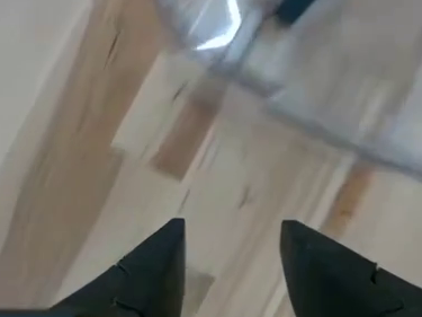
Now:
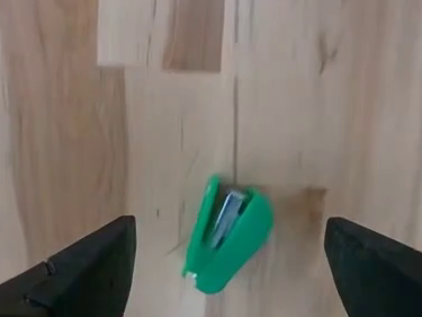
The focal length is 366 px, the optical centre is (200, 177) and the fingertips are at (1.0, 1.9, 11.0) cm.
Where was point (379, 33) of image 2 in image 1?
[281, 199]
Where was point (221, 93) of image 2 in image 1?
[177, 194]
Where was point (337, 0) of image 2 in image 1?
[264, 171]
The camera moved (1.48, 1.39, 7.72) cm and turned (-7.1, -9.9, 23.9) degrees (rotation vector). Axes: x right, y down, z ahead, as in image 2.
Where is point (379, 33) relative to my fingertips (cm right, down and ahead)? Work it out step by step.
Same point in image 1: (281, 199)
Lens distortion: small
With the camera's turn undone = (281, 199) rotated by (7.1, 9.9, -23.9) degrees = (342, 104)
Disparity in y = 104 - 33 = 71 px
Pixels from centre = 104 - 177 = -73 px
Depth = (focal length * move down - pixels from centre * move ahead) / disparity = (366 * 1.39 - (-73) * 7.72) / 71 = (508.74 - (-563.56)) / 71 = 1072.3 / 71 = 15.1 cm
Right of the camera = (x - centre x) * depth / focal length = (379 - 200) * 15.1 / 366 = 7.4 cm
Down from the camera = (y - centre y) * depth / focal length = (33 - 177) * 15.1 / 366 = -5.9 cm
From the fingertips = (right, down, depth) - fingertips = (7.4, -5.9, 15.1) - (1.0, 1.9, 11.0) = (6.4, -7.8, 4.1) cm
Between the fingers? no
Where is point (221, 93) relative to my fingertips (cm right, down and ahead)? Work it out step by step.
Same point in image 1: (177, 194)
Lens distortion: small
With the camera's turn undone = (177, 194) rotated by (7.1, 9.9, -23.9) degrees = (238, 145)
Disparity in y = 145 - 93 = 52 px
Pixels from centre = 145 - 177 = -32 px
Depth = (focal length * move down - pixels from centre * move ahead) / disparity = (366 * 1.39 - (-32) * 7.72) / 52 = (508.74 - (-247.04)) / 52 = 755.78 / 52 = 14.5 cm
Right of the camera = (x - centre x) * depth / focal length = (221 - 200) * 14.5 / 366 = 0.8 cm
Down from the camera = (y - centre y) * depth / focal length = (93 - 177) * 14.5 / 366 = -3.3 cm
From the fingertips = (right, down, depth) - fingertips = (0.8, -3.3, 14.5) - (1.0, 1.9, 11.0) = (-0.2, -5.2, 3.5) cm
Between the fingers? no
